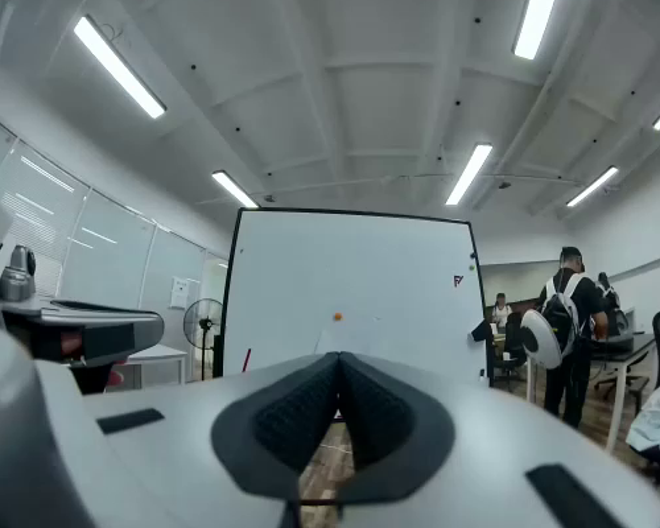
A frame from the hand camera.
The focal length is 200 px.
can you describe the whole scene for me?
it's a bright room with white walls, a white beamed ceiling and long strip lights, seen past a gripper with dark jaws. a large whiteboard stands in the middle, with a fan to its left and glass panels along the left wall. on the right, someone in dark clothes with a backpack stands by a table, and other people are further back.

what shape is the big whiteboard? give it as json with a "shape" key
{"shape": "rectangle"}

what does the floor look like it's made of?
it looks like wood or wood-effect planks.

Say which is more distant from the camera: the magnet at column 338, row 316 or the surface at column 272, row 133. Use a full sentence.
Of the magnet at column 338, row 316 and the surface at column 272, row 133, the one farther from the camera is the surface at column 272, row 133.

